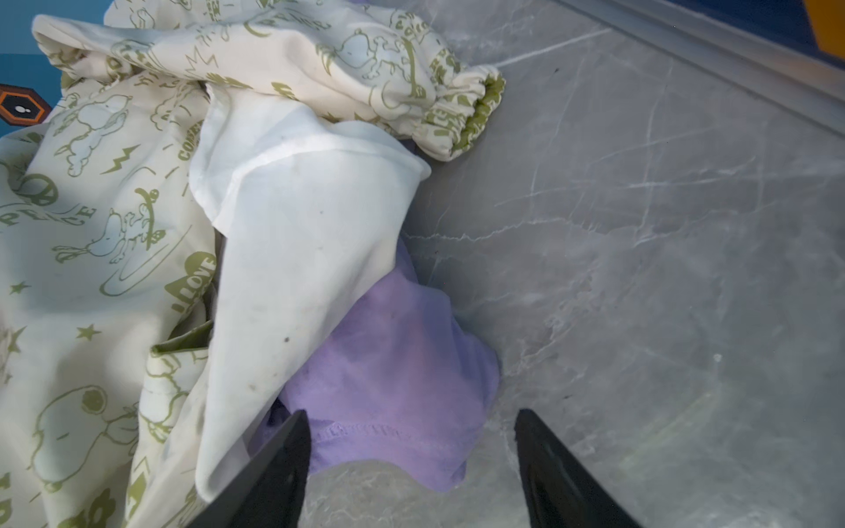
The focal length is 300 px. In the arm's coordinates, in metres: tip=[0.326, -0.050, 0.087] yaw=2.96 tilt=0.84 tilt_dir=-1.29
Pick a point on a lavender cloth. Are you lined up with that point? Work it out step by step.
Lavender cloth: at (394, 389)
Where the gripper would land if it went straight down: (457, 398)
Offset right in the image ≈ -0.025 m
Offset up in the image ≈ 0.005 m
Image right, in the arm's axes = (cos(yaw), sin(yaw)) = (cos(2.96), sin(2.96)) = (-0.984, 0.181)
Image up, in the arm's axes = (-sin(yaw), cos(yaw)) = (-0.181, -0.984)
Move = offset right * image right + offset up * image up = -0.025 * (-0.984, 0.181) + 0.005 * (-0.181, -0.984) = (0.024, -0.009) m
New position = tip + move = (0.326, -0.050) + (0.024, -0.009) = (0.350, -0.059) m
Distance to move = sqrt(0.024^2 + (-0.009)^2) = 0.026 m
Lined up (within 0.02 m)? 0.026 >= 0.02, so no
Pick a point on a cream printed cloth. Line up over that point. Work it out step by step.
Cream printed cloth: at (110, 457)
Where the gripper would land if it went straight down: (457, 398)
Offset right in the image ≈ -0.144 m
Offset up in the image ≈ -0.022 m
Image right, in the arm's axes = (cos(yaw), sin(yaw)) = (cos(2.96), sin(2.96)) = (-0.984, 0.181)
Image up, in the arm's axes = (-sin(yaw), cos(yaw)) = (-0.181, -0.984)
Move = offset right * image right + offset up * image up = -0.144 * (-0.984, 0.181) + (-0.022) * (-0.181, -0.984) = (0.146, -0.004) m
New position = tip + move = (0.326, -0.050) + (0.146, -0.004) = (0.472, -0.054) m
Distance to move = sqrt(0.146^2 + (-0.004)^2) = 0.146 m
Lined up to begin with (within 0.02 m)? 0.146 >= 0.02, so no
